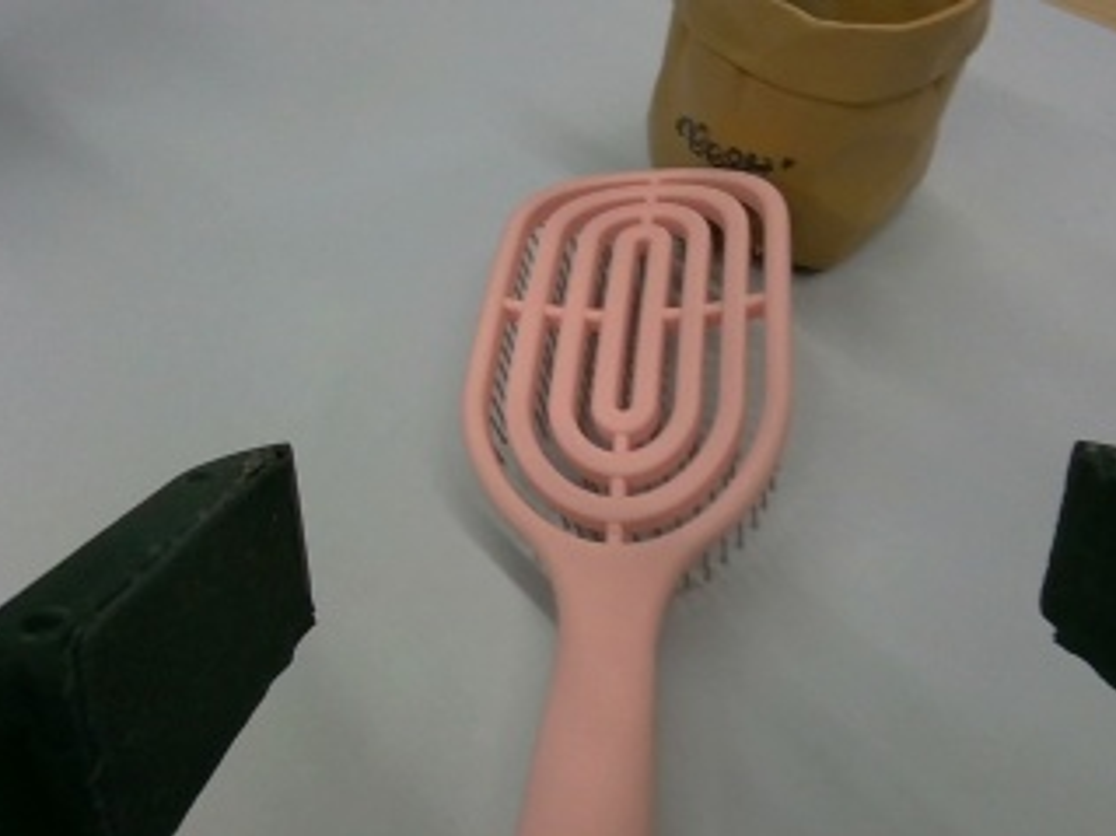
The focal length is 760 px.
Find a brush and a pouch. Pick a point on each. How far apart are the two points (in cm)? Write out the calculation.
Brush: pixel (634, 400), depth: about 16.6 cm
Pouch: pixel (809, 106), depth: about 18.1 cm
Gap in the image plane: about 8.3 cm
Depth gap = 18.1 - 16.6 = 1.5 cm
Straight-line distance = sqrt(gap in the image plane^2 + depth gap^2) = sqrt(8.3^2 + 1.5^2) = 8.4 cm
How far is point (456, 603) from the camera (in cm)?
17.7
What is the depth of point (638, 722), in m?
0.14
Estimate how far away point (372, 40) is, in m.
0.30
